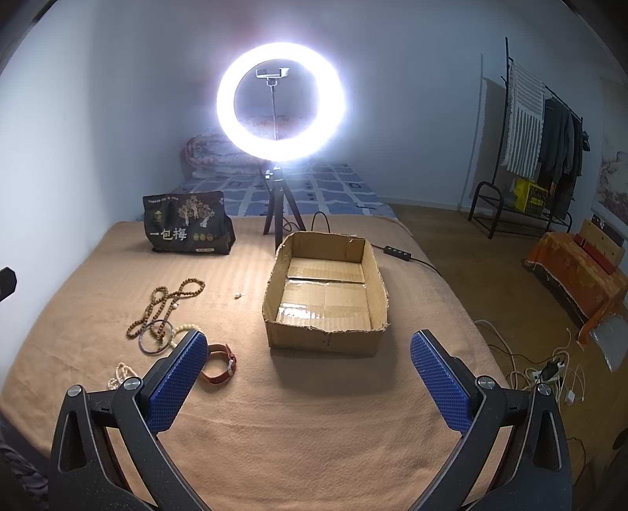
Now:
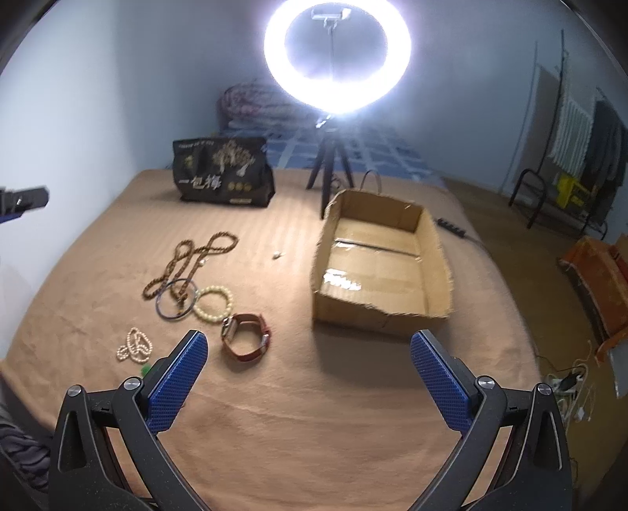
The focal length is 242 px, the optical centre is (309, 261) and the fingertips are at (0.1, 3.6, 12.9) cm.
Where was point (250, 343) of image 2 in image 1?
[219, 369]
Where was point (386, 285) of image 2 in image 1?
[334, 311]
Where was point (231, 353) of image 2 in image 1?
[205, 377]
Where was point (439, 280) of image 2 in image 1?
[379, 300]
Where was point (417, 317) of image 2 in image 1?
[354, 332]
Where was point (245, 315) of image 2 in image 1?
[214, 346]
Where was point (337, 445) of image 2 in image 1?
[301, 447]
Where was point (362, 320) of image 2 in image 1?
[309, 341]
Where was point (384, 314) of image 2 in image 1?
[325, 333]
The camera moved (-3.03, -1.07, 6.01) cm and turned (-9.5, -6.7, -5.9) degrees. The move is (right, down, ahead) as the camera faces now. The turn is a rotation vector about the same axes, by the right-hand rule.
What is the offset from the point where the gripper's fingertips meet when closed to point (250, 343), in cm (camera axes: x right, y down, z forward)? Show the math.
In image 1: (219, 369)
Lens distortion: too large to triangulate
Estimated depth: about 27.1 cm
Right of the camera: about -7.0 cm
Down from the camera: about 9.8 cm
From the fingertips = (right, down, depth) - fingertips = (-7.0, 9.8, 27.1) - (0.1, 3.6, 12.9) = (-7.1, 6.2, 14.2) cm
Would the fingertips close on that exact spot? no
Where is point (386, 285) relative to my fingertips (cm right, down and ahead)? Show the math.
In image 1: (334, 311)
Lens distortion: too large to triangulate
Estimated depth: about 34.1 cm
Right of the camera: about 11.3 cm
Down from the camera: about 3.5 cm
From the fingertips = (right, down, depth) - fingertips = (11.3, 3.5, 34.1) - (0.1, 3.6, 12.9) = (11.2, -0.1, 21.2) cm
Would the fingertips close on that exact spot? no
